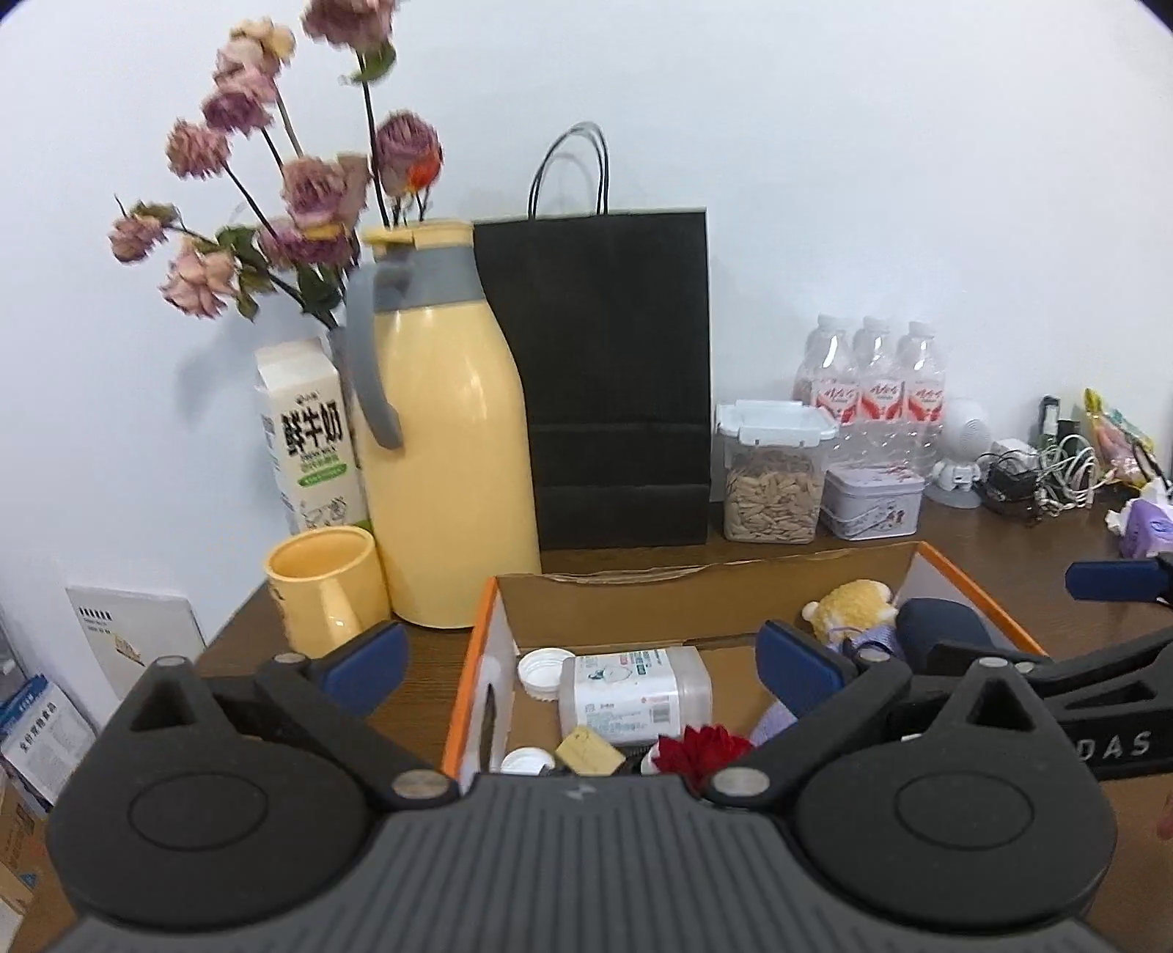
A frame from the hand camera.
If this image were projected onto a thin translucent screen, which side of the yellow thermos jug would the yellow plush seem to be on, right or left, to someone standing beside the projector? Right.
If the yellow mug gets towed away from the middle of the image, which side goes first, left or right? Left.
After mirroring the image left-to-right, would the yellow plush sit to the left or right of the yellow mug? Left.
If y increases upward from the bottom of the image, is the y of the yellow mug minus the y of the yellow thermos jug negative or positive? Negative.
